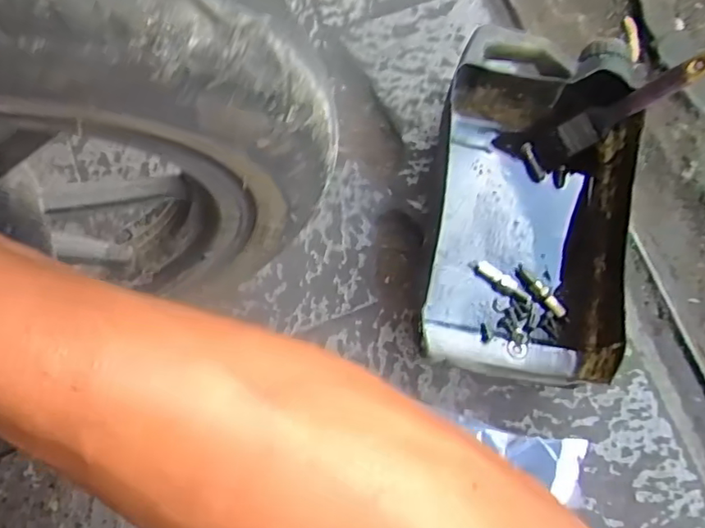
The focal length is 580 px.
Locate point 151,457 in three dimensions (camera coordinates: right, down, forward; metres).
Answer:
(-0.052, 0.050, 0.149)

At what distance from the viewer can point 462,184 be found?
59.3cm

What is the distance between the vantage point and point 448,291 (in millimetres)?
563

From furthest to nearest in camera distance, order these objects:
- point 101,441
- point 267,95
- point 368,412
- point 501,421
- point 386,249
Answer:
point 386,249 → point 501,421 → point 267,95 → point 368,412 → point 101,441

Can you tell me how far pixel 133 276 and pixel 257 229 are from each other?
14.3 centimetres

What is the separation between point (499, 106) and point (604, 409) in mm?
316

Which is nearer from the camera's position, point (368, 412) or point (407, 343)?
point (368, 412)

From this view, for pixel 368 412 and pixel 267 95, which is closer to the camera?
pixel 368 412

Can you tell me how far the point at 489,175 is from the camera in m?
0.597

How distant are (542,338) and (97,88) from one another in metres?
0.481

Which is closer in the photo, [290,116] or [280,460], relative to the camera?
[280,460]

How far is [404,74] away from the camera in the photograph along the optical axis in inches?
24.60

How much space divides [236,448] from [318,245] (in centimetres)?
44.2

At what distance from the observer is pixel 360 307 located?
1.878 ft

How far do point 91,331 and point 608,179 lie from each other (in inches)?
21.34

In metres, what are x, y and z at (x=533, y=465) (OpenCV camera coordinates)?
(0.161, 0.180, 0.515)

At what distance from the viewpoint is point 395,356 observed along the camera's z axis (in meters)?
0.561

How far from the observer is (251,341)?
0.173 metres

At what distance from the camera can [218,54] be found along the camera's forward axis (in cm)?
20.4

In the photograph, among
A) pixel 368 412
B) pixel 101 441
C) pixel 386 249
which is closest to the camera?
pixel 101 441

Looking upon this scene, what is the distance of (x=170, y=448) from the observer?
0.149 m

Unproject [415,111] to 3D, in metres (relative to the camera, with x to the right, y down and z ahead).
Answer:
(0.068, -0.164, 0.616)

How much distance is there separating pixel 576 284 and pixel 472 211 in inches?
5.16
